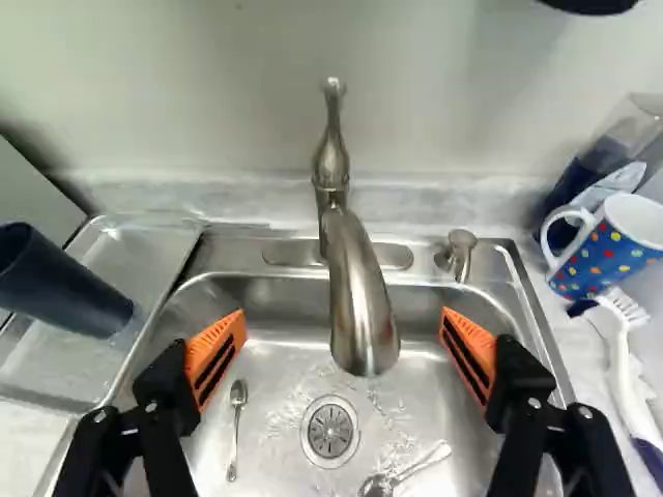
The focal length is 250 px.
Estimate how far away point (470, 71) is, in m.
0.296
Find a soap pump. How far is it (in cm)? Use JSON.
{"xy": [459, 252], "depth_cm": 37.7}
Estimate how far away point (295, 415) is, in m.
0.481
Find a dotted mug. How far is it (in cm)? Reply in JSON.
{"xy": [611, 250], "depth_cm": 28.4}
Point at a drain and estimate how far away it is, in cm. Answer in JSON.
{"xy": [329, 430], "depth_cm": 46.9}
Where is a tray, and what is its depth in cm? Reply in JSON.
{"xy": [134, 250], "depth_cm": 46.0}
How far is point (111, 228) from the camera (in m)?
0.483
